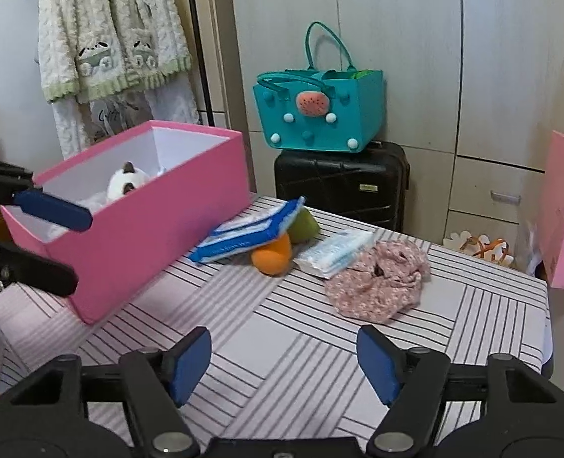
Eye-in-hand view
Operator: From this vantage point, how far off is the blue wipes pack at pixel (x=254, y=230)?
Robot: It's about 38.8cm away.
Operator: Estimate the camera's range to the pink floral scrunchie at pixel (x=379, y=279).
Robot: Roughly 36.0cm from the viewpoint.
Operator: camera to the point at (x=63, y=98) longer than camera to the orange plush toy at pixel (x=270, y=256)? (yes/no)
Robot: Yes.
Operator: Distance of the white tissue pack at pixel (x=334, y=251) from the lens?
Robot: Approximately 38.3cm.
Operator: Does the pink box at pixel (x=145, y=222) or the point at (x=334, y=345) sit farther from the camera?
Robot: The farther one is the pink box at pixel (x=145, y=222).
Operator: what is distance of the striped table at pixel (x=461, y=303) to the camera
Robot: The striped table at pixel (x=461, y=303) sits about 34.4cm away.
